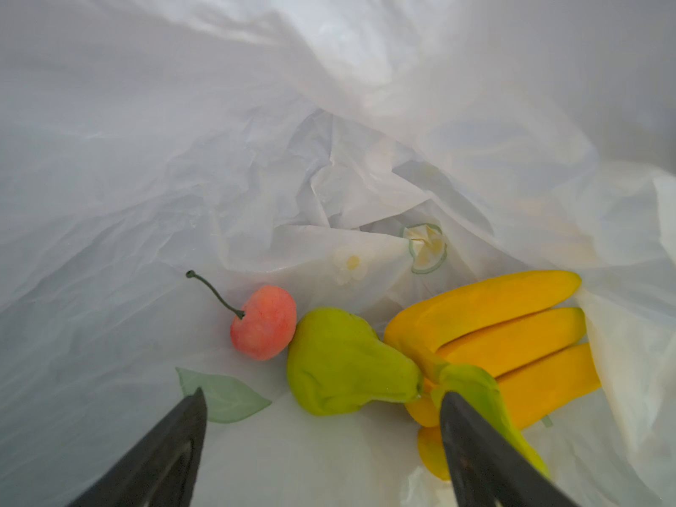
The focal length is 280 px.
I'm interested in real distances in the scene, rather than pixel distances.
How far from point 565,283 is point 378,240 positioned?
0.138 m

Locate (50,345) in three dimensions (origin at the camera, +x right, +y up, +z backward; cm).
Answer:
(-18.5, -5.6, -17.0)

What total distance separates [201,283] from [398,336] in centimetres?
14.9

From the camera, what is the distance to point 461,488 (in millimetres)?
86

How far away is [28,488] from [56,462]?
1.5 centimetres

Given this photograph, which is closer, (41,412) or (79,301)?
(41,412)

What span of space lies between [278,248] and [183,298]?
8.1 centimetres

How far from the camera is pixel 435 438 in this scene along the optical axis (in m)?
0.177

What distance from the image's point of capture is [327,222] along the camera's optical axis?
0.847 ft

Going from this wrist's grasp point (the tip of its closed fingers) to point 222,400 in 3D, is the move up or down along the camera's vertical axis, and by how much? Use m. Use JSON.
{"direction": "down", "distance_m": 0.044}

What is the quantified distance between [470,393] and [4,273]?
0.954 ft

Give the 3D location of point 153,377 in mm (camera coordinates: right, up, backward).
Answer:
(-123, -77, -182)

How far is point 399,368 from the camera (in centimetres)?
16.4

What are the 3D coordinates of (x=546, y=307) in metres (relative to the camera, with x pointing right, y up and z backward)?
(0.152, -0.037, -0.223)

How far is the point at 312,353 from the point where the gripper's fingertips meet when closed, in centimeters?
8.3

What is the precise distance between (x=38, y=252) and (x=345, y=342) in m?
0.221

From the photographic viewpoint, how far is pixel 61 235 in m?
0.191

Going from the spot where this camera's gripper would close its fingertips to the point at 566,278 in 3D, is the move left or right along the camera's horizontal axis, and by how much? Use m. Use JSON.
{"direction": "right", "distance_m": 0.174}

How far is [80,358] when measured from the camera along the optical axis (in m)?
0.173

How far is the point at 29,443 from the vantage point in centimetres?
15.3

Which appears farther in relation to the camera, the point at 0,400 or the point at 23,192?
the point at 23,192

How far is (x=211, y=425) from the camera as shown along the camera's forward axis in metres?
0.183

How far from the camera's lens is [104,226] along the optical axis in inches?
7.95

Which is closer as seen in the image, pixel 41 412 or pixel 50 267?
pixel 41 412

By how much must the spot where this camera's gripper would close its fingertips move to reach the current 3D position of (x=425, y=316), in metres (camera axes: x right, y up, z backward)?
(0.069, 0.009, -0.112)
